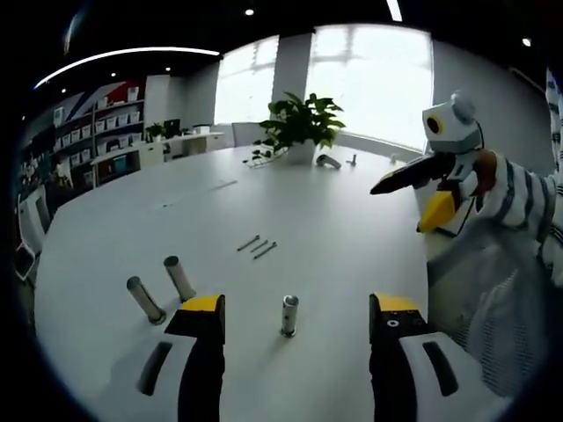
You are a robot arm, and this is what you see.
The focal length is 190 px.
The actual distance between the surface at [288, 55] and the surface at [220, 63] is close to 2.15 meters.
The surface at [258, 294] sits 0.22 meters from the camera.
The segment joining the surface at [325, 101] and the surface at [380, 86] has a length of 1.87 meters.
Along the camera's viewing axis, the surface at [248, 100] is 3.10 meters out.
In camera coordinates, the surface at [220, 63] has a depth of 3.10 meters.
